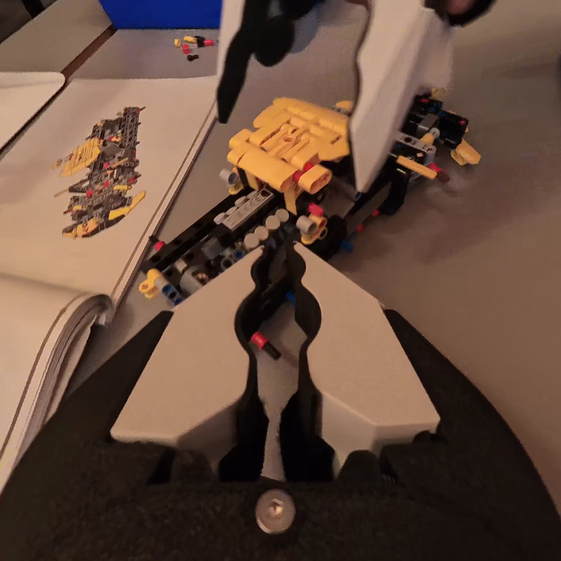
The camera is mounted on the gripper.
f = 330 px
The spot at (98, 209) and the spot at (156, 118): which one is nearer to the camera?
=> the spot at (98, 209)
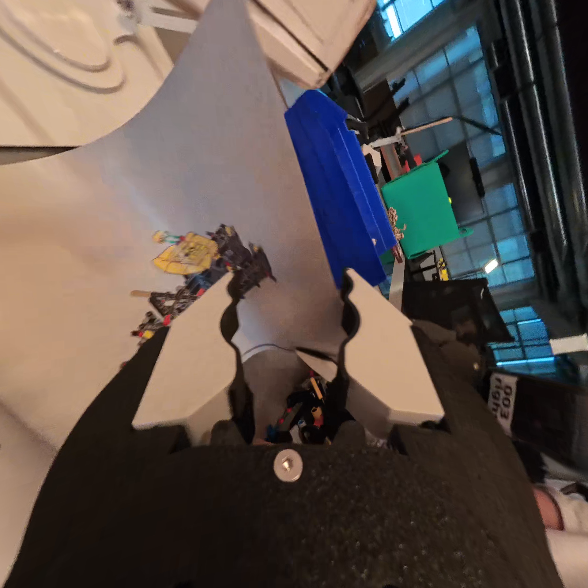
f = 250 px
The spot at (49, 367) and the spot at (163, 189): which one is nearer to the camera?
=> the spot at (49, 367)
